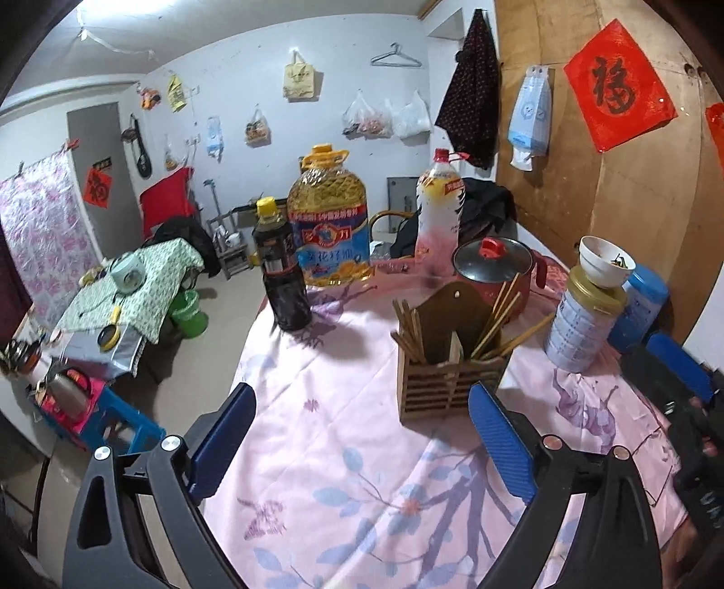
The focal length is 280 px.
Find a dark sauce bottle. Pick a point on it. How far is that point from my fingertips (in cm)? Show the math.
Where the fingertips would meet: at (363, 381), depth ≈ 13.1 cm
Dark sauce bottle: at (272, 234), depth ≈ 44.5 cm
Ahead = object depth - fingertip depth = 44.5 - 13.1 = 31.4 cm
Right of the fingertips ≈ -15.4 cm
Down from the fingertips ≈ -16.1 cm
Total distance = sqrt(ahead^2 + right^2 + down^2) = sqrt(31.4^2 + (-15.4)^2 + (-16.1)^2) = 38.5 cm
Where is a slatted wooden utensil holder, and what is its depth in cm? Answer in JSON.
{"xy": [453, 317], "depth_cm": 35.6}
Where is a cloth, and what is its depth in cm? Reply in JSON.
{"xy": [469, 115], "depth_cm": 95.5}
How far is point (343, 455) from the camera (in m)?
0.358
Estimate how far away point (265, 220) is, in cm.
44.2
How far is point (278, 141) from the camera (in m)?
2.066
